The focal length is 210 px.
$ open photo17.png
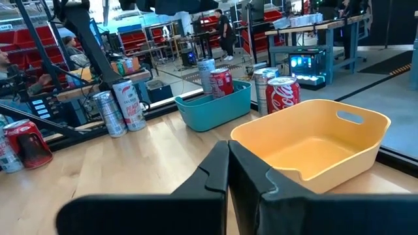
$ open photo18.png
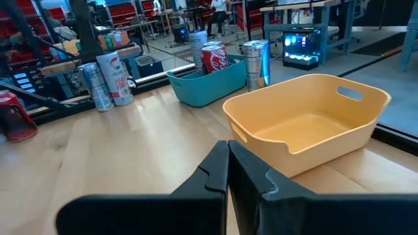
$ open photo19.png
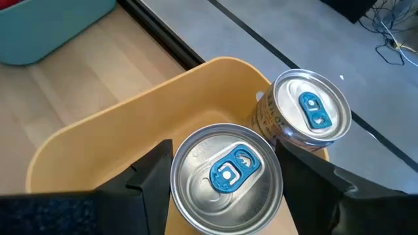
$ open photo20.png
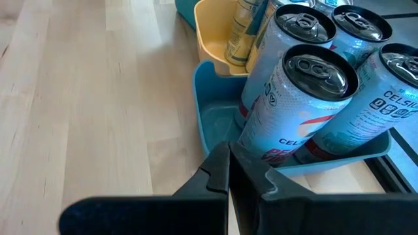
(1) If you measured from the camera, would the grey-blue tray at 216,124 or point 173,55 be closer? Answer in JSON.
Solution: {"answer": "grey-blue tray at 216,124"}
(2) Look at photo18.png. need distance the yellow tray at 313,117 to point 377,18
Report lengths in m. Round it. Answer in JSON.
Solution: {"answer_m": 4.9}
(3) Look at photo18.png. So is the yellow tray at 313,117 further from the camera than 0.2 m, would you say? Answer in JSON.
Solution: {"answer": true}
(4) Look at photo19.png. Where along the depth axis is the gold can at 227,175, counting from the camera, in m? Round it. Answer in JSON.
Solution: {"answer_m": 0.1}
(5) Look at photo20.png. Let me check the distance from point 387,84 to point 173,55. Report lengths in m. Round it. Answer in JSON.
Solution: {"answer_m": 0.3}
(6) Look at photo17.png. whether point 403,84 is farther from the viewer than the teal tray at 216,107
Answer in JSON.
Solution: {"answer": true}
